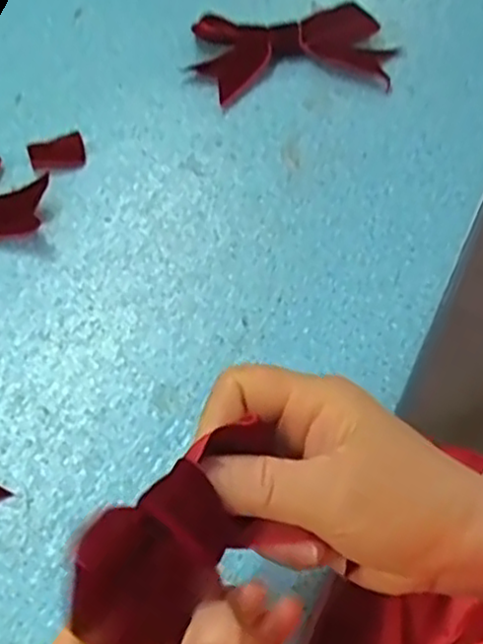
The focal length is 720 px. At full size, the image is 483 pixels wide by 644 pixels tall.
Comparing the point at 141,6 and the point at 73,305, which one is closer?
the point at 73,305

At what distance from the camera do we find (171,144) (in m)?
0.47

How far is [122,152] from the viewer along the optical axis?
46.1cm

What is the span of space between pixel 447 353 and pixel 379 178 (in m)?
0.83

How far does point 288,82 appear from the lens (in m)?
0.50

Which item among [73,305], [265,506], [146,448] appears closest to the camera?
[265,506]

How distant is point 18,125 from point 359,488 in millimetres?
339

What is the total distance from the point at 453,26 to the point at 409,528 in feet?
1.35

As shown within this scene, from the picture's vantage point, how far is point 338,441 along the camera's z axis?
0.25 metres

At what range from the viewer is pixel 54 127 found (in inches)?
18.47

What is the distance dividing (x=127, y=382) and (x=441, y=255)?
195 millimetres

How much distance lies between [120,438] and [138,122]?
21.8cm

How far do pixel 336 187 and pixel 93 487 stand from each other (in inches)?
9.22

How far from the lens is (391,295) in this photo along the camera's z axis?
1.340 feet

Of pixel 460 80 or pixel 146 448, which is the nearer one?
pixel 146 448

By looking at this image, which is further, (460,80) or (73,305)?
(460,80)

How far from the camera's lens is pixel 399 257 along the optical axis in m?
0.42

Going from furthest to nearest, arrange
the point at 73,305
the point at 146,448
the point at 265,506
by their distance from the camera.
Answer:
the point at 73,305, the point at 146,448, the point at 265,506

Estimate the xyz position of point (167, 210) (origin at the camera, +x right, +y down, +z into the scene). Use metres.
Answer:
(-0.044, -0.066, 0.437)

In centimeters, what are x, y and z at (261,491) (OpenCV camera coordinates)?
(0.7, 5.9, 24.7)

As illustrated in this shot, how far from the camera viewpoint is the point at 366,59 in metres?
0.50

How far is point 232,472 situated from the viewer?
251 millimetres

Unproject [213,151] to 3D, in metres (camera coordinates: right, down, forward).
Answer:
(-0.017, -0.107, 0.463)
